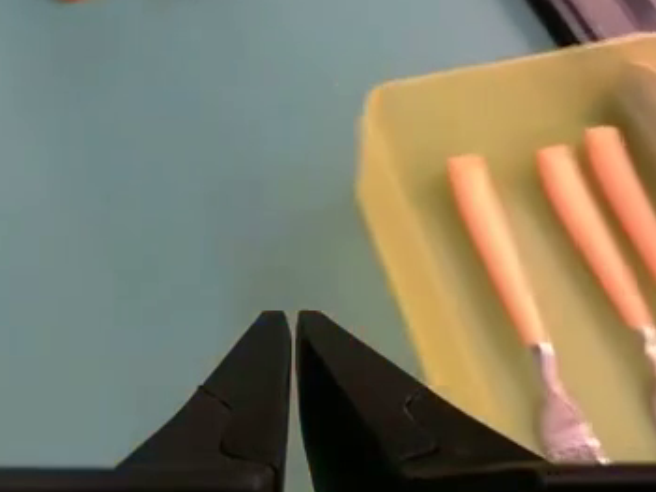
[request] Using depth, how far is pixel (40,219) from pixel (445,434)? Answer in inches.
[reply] 11.7 inches
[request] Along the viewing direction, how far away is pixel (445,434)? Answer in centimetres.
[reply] 6.7 centimetres
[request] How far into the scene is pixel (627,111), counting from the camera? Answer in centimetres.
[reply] 37.7 centimetres
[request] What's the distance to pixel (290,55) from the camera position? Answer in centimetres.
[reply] 38.3 centimetres
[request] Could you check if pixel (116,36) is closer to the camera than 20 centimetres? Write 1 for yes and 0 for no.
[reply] 0
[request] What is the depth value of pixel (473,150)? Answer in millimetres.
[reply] 365 millimetres
